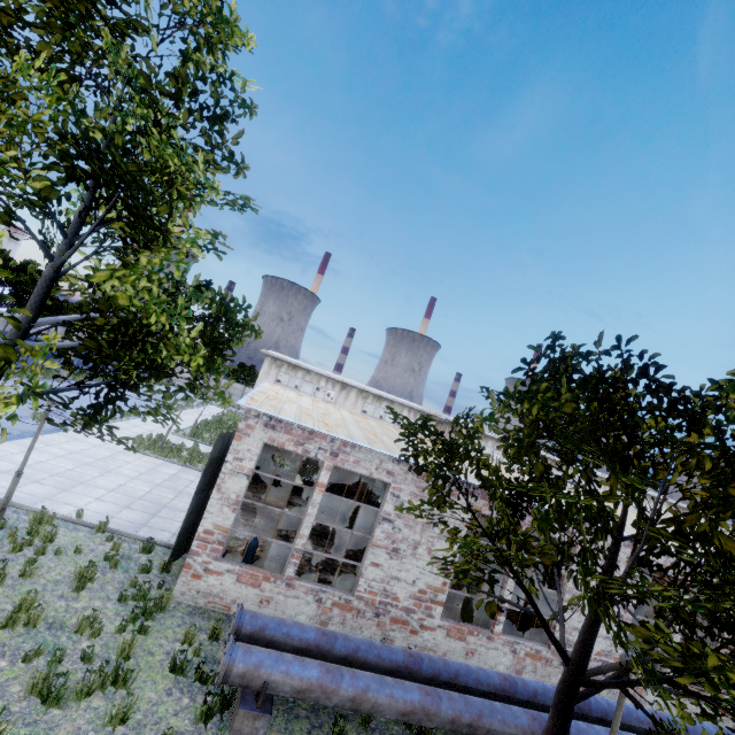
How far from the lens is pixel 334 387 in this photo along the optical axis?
32438mm

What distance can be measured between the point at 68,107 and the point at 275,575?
10.1 metres

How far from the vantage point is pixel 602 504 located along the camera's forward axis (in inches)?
202

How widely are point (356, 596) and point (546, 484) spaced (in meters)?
7.20

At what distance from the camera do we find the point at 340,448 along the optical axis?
10.1 m

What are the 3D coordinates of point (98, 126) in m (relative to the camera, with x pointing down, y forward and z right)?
(-3.14, 4.79, -3.51)

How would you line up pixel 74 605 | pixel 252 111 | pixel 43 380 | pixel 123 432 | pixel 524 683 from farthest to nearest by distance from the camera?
pixel 43 380
pixel 123 432
pixel 524 683
pixel 74 605
pixel 252 111

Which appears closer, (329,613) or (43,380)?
(329,613)

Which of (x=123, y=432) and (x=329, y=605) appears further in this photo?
(x=123, y=432)

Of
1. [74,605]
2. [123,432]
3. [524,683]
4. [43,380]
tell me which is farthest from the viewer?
[43,380]

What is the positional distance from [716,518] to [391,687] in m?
6.08

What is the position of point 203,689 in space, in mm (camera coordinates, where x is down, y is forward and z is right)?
(6043, 6895, -3070)

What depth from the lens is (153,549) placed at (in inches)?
418

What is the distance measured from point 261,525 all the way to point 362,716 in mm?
9107

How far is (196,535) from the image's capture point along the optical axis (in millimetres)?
9234

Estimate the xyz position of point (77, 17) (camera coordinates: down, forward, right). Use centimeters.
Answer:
(-498, 523, -413)

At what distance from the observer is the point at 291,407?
1170 centimetres

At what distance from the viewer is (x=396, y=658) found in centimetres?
780

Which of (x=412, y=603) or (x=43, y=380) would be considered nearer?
(x=412, y=603)

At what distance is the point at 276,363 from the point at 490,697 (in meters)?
26.9

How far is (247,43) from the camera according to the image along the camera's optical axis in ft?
18.8

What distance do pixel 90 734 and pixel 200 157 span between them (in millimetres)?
8535

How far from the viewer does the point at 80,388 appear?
5.84 meters
